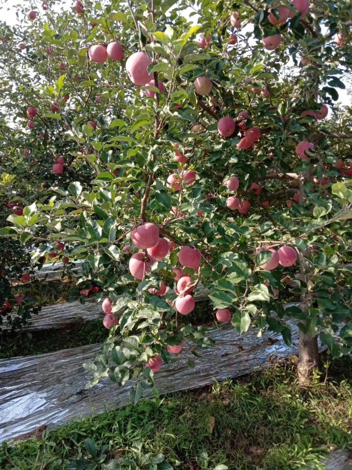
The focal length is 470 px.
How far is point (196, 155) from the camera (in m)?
1.620
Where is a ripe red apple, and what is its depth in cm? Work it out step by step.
Position in the image: (138, 68)
Edges: (136, 52), (141, 85)
Span in pixels = √((141 - 136)² + (85 - 52)²) = 33 px
Real span ≈ 8.0 cm
Depth = focal length × real span / span in pixels = 470 × 8.0 / 33 = 113.9 cm
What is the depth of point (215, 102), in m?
1.589
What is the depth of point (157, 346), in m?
1.312
